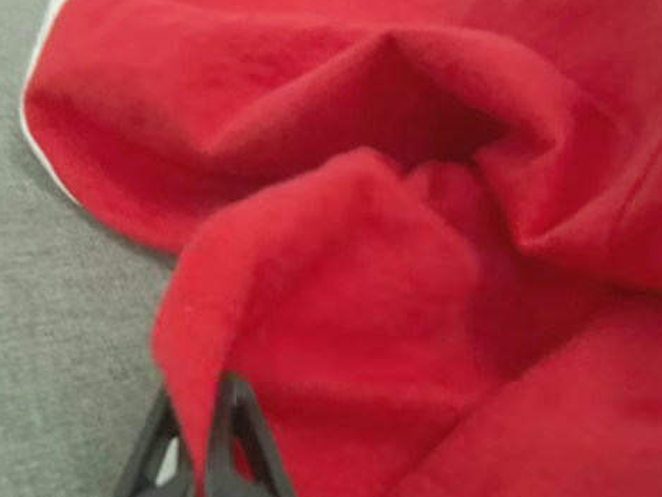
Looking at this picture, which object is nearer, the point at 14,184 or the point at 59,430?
the point at 59,430

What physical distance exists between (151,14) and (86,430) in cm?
9.8

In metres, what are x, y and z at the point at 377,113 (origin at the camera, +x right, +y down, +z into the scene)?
(0.009, -0.028, 0.153)

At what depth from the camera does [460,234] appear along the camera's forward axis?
15.0 centimetres

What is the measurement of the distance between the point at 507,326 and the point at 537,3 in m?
0.07

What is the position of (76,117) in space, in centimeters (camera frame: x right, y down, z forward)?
(-6.1, -3.2, 16.2)

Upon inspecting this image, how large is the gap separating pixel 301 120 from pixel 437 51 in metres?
0.03

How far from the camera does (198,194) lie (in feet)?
0.53

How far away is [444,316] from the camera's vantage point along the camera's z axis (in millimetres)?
144

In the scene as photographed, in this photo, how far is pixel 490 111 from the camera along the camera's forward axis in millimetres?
147

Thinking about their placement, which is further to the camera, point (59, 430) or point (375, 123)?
point (375, 123)

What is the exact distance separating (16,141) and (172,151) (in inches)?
2.29

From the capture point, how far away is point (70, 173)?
163 mm

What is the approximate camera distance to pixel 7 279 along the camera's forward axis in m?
0.14

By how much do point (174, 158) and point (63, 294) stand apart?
0.04 m

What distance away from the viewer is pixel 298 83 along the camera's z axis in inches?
5.88

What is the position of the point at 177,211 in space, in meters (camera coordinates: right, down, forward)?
(-0.036, -0.009, 0.163)

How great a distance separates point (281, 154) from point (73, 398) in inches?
2.63

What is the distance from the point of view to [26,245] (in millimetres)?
152

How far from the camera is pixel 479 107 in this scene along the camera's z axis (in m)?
0.15
